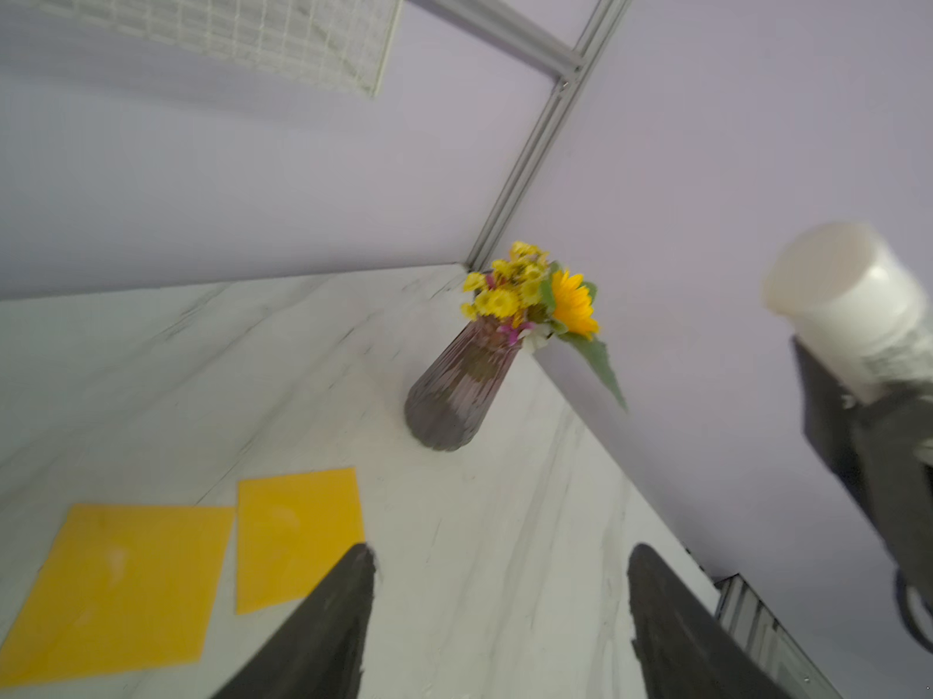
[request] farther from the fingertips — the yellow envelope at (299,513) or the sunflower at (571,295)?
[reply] The yellow envelope.
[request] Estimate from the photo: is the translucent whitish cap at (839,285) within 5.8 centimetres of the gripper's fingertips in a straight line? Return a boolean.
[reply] False
